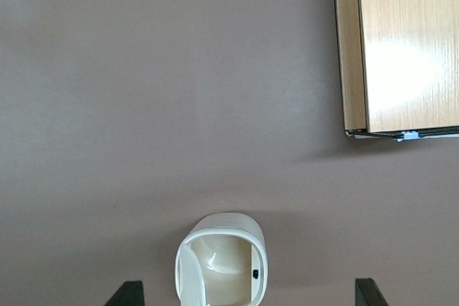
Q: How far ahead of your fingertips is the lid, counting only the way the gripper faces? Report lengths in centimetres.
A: approximately 33.0 cm
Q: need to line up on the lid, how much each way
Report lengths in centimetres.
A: left by 11.0 cm and down by 18.0 cm
